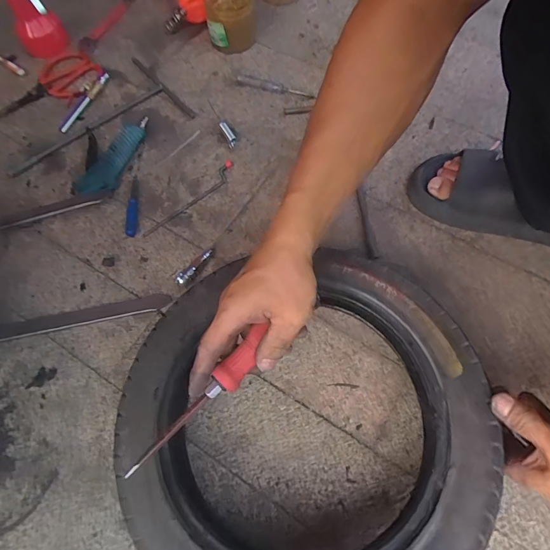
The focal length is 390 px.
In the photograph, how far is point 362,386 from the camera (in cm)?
45.6

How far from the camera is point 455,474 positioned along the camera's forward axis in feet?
1.07

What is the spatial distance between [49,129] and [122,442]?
0.50 metres

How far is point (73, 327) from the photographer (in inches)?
19.10

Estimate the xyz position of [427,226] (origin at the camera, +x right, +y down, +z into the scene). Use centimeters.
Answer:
(21.2, -6.8, 54.5)

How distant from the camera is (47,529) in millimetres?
399

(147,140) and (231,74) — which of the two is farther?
(231,74)

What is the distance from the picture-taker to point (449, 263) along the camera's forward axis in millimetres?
520

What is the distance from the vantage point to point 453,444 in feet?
1.12

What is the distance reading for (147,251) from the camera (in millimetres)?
529

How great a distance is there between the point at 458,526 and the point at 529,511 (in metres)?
0.15

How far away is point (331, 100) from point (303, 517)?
1.297 feet

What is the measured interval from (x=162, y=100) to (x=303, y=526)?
63.0 cm

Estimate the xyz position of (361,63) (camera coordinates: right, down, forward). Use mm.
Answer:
(65, -158, 291)

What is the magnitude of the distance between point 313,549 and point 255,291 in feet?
0.91

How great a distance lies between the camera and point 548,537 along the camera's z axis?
0.39m

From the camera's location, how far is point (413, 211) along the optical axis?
55.6cm

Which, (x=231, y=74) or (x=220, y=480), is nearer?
(x=220, y=480)

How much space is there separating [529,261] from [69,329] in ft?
1.97

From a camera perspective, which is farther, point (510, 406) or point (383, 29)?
point (510, 406)

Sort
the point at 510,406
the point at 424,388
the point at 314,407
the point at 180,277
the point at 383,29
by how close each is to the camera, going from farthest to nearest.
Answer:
1. the point at 180,277
2. the point at 314,407
3. the point at 424,388
4. the point at 510,406
5. the point at 383,29

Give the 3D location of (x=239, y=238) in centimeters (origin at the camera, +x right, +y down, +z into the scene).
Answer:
(-4.9, -5.1, 54.1)

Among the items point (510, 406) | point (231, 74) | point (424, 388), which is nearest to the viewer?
point (510, 406)
